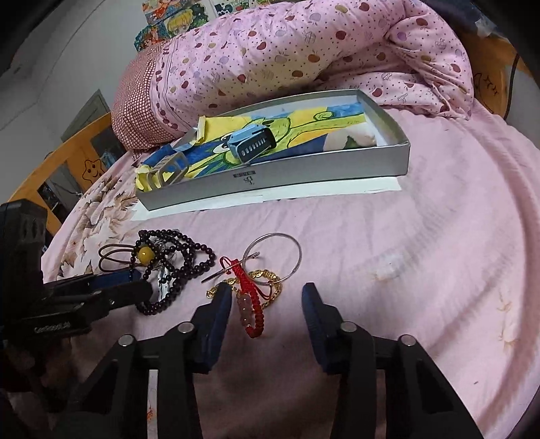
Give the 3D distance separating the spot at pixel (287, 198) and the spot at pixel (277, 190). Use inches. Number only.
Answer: 0.7
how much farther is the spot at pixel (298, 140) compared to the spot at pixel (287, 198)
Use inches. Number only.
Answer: 2.8
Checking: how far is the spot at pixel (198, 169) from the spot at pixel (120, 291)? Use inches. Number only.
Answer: 9.1
